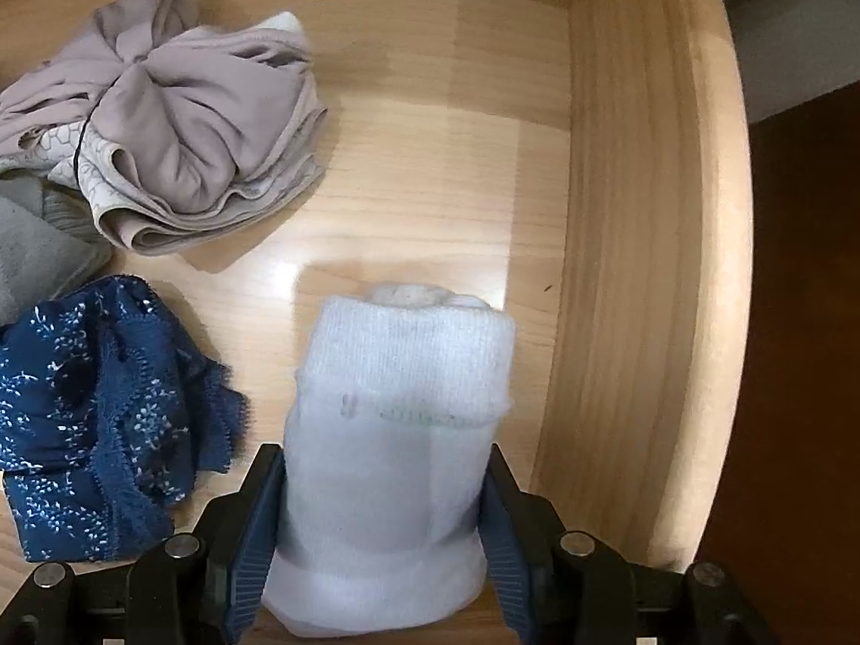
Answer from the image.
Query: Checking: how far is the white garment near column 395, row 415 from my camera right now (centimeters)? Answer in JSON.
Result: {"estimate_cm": 9.4}
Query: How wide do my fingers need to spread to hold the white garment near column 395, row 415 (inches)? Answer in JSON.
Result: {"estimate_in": 1.7}
